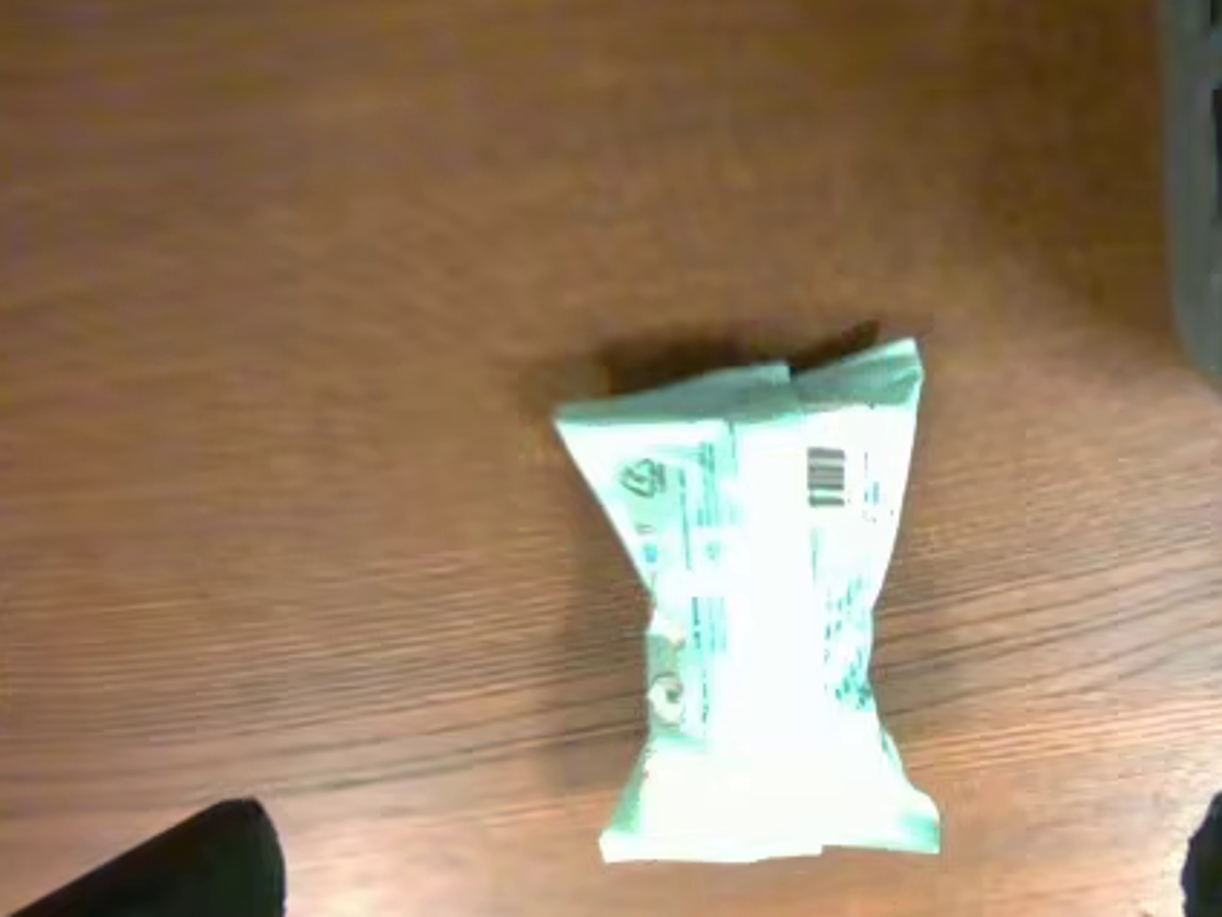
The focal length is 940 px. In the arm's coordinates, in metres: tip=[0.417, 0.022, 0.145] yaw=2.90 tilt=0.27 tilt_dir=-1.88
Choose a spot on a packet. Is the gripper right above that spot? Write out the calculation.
Packet: at (745, 462)
Spot straight below the gripper: (738, 570)
Offset right in the picture ≈ 0.001 m
Offset up in the picture ≈ 0.024 m
Picture right, in the arm's axes = (cos(yaw), sin(yaw)) = (cos(2.90), sin(2.90)) = (-0.971, 0.239)
Picture up, in the arm's axes = (-sin(yaw), cos(yaw)) = (-0.239, -0.971)
Move = offset right × picture right + offset up × picture up = 0.001 × (-0.971, 0.239) + 0.024 × (-0.239, -0.971) = (-0.007, -0.023) m
Goal = tip + move = (0.417, 0.022) + (-0.007, -0.023) = (0.410, -0.001) m
Distance to move = √((-0.007)² + (-0.023)²) = 0.024 m
Lined up (within 0.02 m)? 0.024 ≥ 0.02, so no
